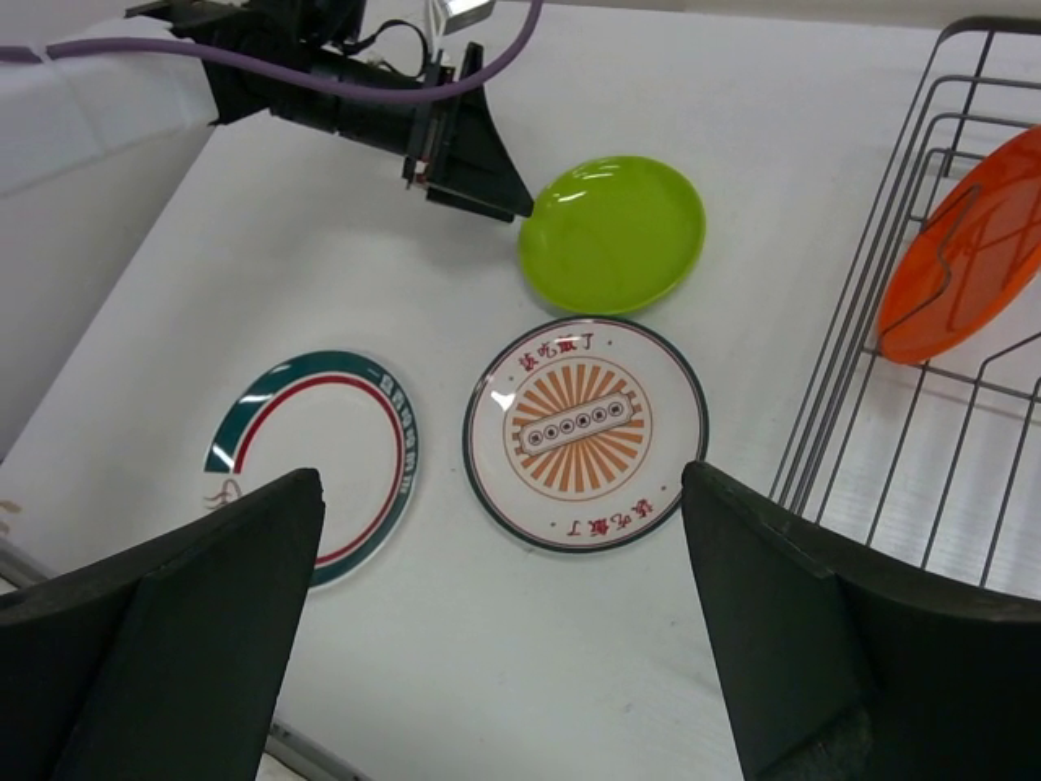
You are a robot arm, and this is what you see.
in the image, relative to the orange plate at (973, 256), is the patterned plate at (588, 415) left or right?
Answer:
Left.
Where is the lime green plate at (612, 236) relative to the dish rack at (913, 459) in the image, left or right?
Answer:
Left.
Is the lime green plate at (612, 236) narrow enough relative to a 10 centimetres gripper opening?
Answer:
No.
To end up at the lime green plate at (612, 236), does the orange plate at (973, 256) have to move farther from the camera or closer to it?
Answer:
Farther.
